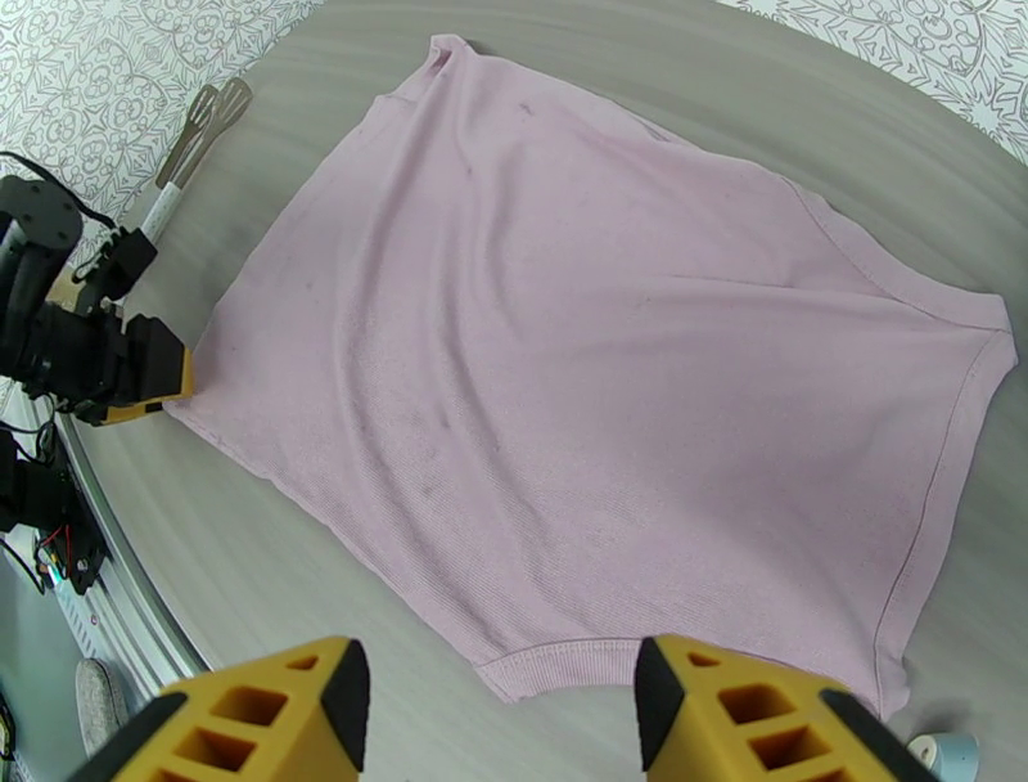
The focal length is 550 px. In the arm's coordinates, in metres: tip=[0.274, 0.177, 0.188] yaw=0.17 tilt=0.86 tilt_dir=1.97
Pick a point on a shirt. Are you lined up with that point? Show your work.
Shirt: pixel (578, 362)
Going straight down, the gripper lands at: (608, 616)
Gap right in the image ≈ -0.009 m
Gap up in the image ≈ 0.136 m
Image right, in the arm's axes = (cos(yaw), sin(yaw)) = (cos(0.17), sin(0.17)) = (0.986, 0.169)
Image up, in the arm's axes = (-sin(yaw), cos(yaw)) = (-0.169, 0.986)
Move = gap right · image right + gap up · image up = -0.009 · (0.986, 0.169) + 0.136 · (-0.169, 0.986) = (-0.032, 0.133) m
New position = tip + move = (0.274, 0.177) + (-0.032, 0.133) = (0.242, 0.310) m
Distance to move = √((-0.032)² + 0.133²) = 0.137 m
Lined up (within 0.02 m)? 0.137 ≥ 0.02, so no
